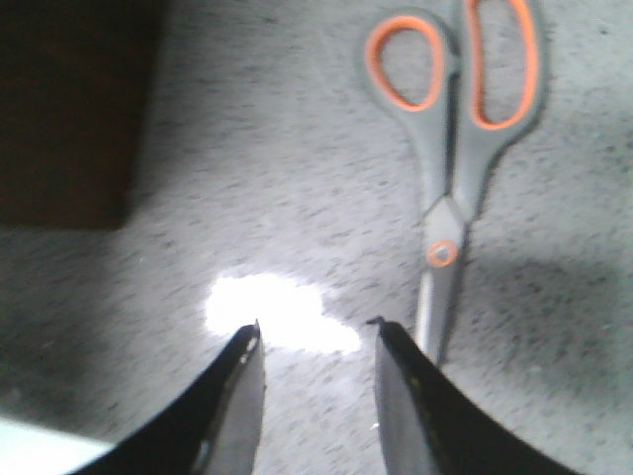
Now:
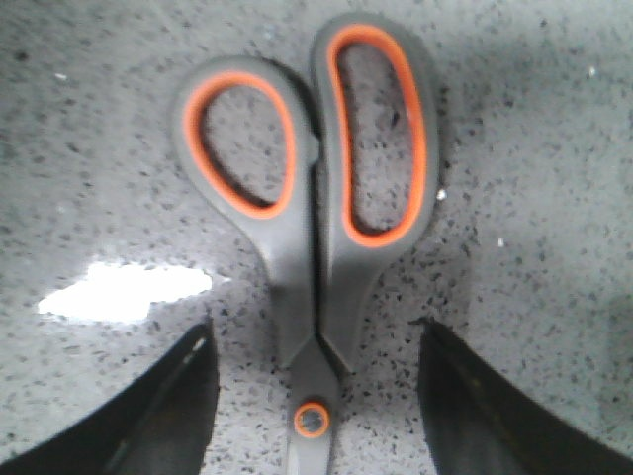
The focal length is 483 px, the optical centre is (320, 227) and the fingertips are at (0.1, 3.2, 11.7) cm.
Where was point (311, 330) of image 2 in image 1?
[443, 189]
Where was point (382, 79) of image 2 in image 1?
[505, 19]
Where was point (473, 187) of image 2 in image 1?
[573, 93]
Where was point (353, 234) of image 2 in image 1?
[478, 121]
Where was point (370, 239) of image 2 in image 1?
[490, 125]
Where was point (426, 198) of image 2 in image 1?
[535, 96]
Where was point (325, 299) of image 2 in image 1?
[455, 167]
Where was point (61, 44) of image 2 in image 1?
[292, 11]
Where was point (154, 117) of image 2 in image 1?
[347, 54]
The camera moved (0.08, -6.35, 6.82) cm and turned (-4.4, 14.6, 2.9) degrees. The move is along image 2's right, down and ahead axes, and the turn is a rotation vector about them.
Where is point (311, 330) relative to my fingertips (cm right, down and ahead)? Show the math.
Match in image 1: (443, 189)
Lens distortion: small
With the camera's turn undone = (443, 189) rotated by (4.4, -14.6, -2.9) degrees = (315, 150)
Parallax in y = 150 - 330 = -180 px
Pixels from centre = 150 - 227 = -77 px
Depth = (focal length * move down - pixels from centre * move ahead) / parallax = (483 * (-6.35) - (-77) * 6.82) / (-180) = (-3067.05 - (-525.14)) / (-180) = -2541.91 / (-180) = 14.1 cm
Right of the camera = (x - centre x) * depth / focal length = (311 - 320) * 14.1 / 483 = -0.3 cm
Down from the camera = (y - centre y) * depth / focal length = (330 - 227) * 14.1 / 483 = 3.0 cm
From the fingertips = (right, down, depth) - fingertips = (-0.3, 3.0, 14.1) - (0.1, 3.2, 11.7) = (-0.4, -0.2, 2.4) cm
Would closing now pinch that exact spot? no
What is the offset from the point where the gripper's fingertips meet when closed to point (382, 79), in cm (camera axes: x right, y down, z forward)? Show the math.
Match in image 1: (505, 19)
Lens distortion: small
With the camera's turn undone = (505, 19) rotated by (4.4, -14.6, -2.9) degrees = (367, -19)
Parallax in y = -19 - 79 = -98 px
Pixels from centre = -19 - 227 = -246 px
Depth = (focal length * move down - pixels from centre * move ahead) / parallax = (483 * (-6.35) - (-246) * 6.82) / (-98) = (-3067.05 - (-1677.72)) / (-98) = -1389.33 / (-98) = 14.2 cm
Right of the camera = (x - centre x) * depth / focal length = (382 - 320) * 14.2 / 483 = 1.8 cm
Down from the camera = (y - centre y) * depth / focal length = (79 - 227) * 14.2 / 483 = -4.4 cm
From the fingertips = (right, down, depth) - fingertips = (1.8, -4.4, 14.2) - (0.1, 3.2, 11.7) = (1.7, -7.6, 2.5) cm
Would closing now pinch that exact spot? no
